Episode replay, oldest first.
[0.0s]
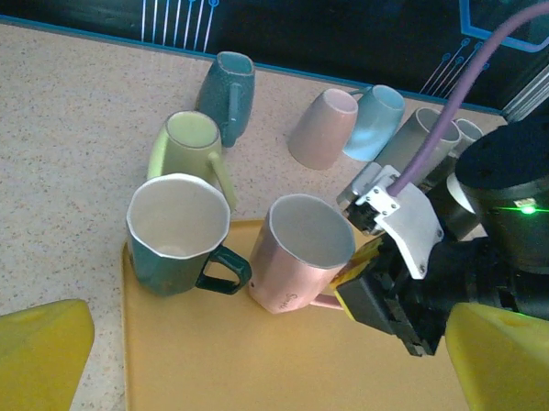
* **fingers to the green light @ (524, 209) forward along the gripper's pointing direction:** 7.6 cm.
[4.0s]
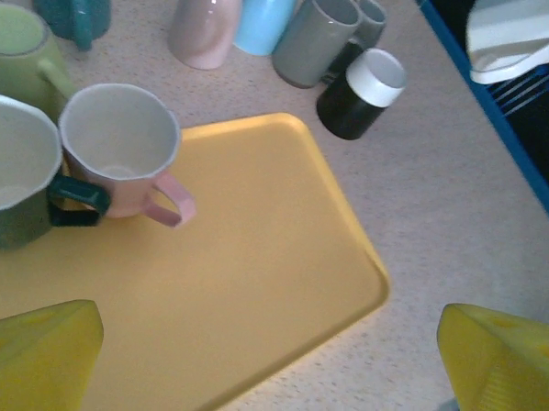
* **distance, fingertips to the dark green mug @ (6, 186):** 29.3 cm.
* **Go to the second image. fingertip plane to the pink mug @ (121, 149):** 22.6 cm.
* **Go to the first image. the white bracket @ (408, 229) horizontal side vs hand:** Right.
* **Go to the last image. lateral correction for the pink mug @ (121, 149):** Left.
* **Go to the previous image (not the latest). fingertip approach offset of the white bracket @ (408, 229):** 14.0 cm.
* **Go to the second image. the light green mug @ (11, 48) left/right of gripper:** Left.
